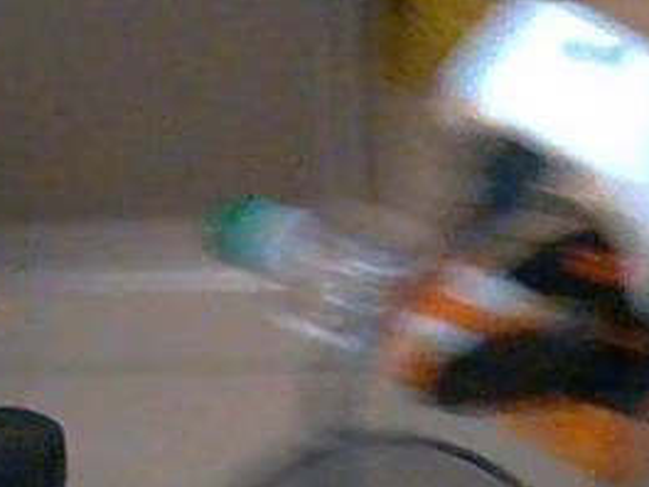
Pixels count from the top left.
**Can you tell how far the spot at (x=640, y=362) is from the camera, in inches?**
roughly 10.6 inches

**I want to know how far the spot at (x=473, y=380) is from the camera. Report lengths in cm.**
roughly 30.1 centimetres

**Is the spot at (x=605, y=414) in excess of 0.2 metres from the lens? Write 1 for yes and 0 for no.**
1

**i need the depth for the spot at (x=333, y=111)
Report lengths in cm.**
roughly 92.2 centimetres

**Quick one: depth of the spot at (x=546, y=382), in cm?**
roughly 28.8 centimetres

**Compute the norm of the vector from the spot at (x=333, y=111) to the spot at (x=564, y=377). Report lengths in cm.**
roughly 65.9 centimetres

